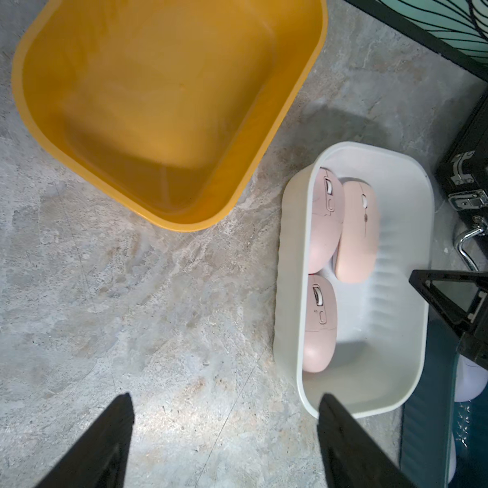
Where's the yellow plastic tub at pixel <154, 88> relative to the claw, left or right? Reply in plain English.
Answer: Hmm, left.
Where does the off-white mouse at pixel <320, 306> sit, left or right, with respect to the gripper? Reply in plain English.
Answer: Right, judging by the image.
Depth to the yellow plastic tub, please. Reply in plain English.
Answer: It's about 254 millimeters away.
From where this photo was taken, how far away is the off-white mouse at pixel <320, 306>? Reply in plain English.
Answer: 299 millimeters, roughly.
